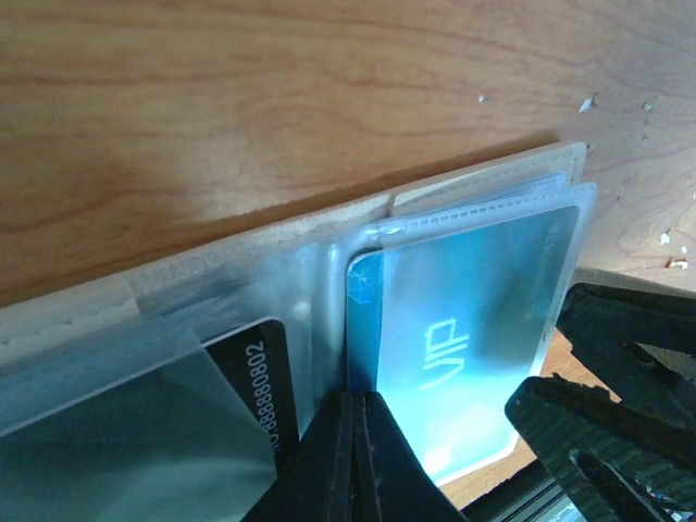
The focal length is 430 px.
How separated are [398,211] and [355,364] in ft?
0.10

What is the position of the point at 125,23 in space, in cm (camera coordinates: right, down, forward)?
(-2.3, -2.6, 4.5)

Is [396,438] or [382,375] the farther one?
[382,375]

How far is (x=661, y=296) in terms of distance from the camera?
0.315 ft

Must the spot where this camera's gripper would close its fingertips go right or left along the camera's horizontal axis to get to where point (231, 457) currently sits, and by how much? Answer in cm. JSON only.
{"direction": "left", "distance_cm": 1.9}

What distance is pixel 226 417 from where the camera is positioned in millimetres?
63

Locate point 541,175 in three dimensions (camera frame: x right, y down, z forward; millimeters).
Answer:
(43, -19, 93)

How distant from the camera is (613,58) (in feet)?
0.32

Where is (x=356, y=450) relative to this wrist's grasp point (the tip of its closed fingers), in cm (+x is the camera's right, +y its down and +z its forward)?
(0.1, -0.4, -2.5)

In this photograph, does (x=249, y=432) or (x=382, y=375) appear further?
(x=382, y=375)

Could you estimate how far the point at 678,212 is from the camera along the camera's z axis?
16.9 centimetres

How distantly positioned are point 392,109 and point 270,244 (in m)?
0.03

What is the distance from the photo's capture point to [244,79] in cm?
5.4

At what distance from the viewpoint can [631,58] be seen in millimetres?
101

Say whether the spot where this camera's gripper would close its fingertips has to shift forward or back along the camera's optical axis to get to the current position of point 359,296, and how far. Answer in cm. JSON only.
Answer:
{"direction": "back", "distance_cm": 1.9}

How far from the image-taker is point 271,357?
6.3 centimetres

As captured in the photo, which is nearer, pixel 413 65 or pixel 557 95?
pixel 413 65

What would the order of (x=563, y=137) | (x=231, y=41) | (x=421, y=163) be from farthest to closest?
(x=563, y=137) → (x=421, y=163) → (x=231, y=41)

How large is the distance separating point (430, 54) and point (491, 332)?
0.06 metres

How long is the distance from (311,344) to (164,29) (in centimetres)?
5.3

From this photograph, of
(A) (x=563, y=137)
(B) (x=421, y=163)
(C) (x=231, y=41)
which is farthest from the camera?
(A) (x=563, y=137)

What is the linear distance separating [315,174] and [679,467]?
0.07 m

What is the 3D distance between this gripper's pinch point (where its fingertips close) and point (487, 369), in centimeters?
3.9

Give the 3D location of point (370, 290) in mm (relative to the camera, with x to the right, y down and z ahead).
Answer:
(5, 5, 77)

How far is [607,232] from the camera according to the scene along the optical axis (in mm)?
139

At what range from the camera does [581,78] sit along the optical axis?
0.307ft
